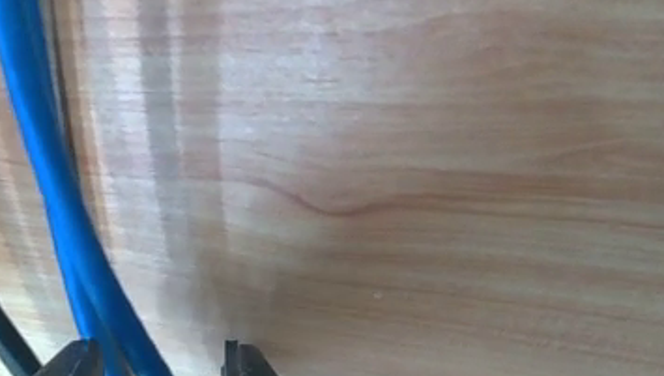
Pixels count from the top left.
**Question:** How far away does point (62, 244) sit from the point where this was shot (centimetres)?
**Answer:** 14.6 centimetres

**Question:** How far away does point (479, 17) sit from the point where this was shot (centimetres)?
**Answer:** 11.7 centimetres

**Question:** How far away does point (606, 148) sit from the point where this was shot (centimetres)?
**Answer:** 11.7 centimetres

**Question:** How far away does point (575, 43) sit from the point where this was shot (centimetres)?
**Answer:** 11.4 centimetres

